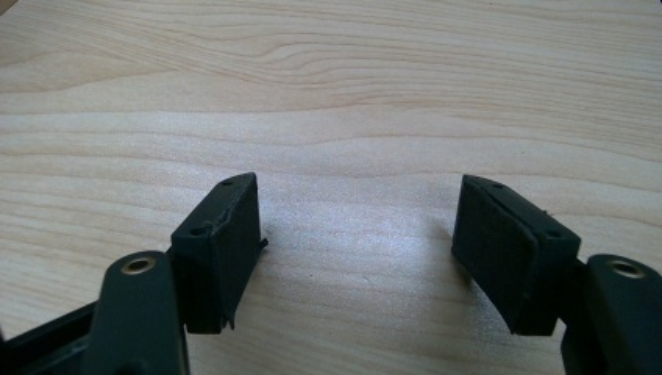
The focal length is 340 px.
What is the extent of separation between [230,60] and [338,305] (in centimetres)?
11.0

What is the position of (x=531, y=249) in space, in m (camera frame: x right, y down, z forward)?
(0.039, 0.012, 0.065)

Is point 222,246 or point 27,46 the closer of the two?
point 222,246

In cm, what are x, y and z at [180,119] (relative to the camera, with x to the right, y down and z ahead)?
(-5.7, -2.6, 13.0)

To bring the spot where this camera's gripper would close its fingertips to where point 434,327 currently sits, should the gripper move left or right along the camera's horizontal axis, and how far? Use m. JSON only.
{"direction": "right", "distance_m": 0.020}

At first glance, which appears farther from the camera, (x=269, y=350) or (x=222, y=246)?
(x=269, y=350)

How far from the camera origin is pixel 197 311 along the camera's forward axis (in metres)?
0.064

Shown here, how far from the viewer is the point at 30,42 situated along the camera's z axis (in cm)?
14.9

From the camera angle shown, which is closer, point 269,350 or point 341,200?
point 269,350

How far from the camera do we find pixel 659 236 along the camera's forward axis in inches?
4.27

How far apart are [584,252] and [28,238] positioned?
174mm

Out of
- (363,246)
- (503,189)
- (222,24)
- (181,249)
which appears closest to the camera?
(181,249)

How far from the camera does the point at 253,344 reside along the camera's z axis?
92 mm

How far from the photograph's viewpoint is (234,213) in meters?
0.069

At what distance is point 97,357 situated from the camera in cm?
4.3

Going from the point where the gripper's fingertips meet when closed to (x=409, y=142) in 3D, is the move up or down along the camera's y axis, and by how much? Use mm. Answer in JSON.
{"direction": "up", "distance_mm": 23}

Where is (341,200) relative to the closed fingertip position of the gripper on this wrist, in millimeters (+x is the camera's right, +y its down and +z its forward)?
(-5, -2, 1)

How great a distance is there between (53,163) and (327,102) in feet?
0.332

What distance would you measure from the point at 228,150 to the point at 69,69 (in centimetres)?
8.4

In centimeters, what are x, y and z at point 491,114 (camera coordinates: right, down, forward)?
(6.3, -2.8, 13.2)

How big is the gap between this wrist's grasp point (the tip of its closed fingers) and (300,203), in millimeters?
19

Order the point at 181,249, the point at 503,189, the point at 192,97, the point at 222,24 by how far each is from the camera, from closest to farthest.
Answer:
the point at 181,249, the point at 503,189, the point at 192,97, the point at 222,24

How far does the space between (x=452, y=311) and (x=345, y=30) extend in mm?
126

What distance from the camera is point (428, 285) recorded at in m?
0.100

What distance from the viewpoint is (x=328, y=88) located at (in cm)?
13.8

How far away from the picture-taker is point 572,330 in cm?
6.4

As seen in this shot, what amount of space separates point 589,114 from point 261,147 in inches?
5.05
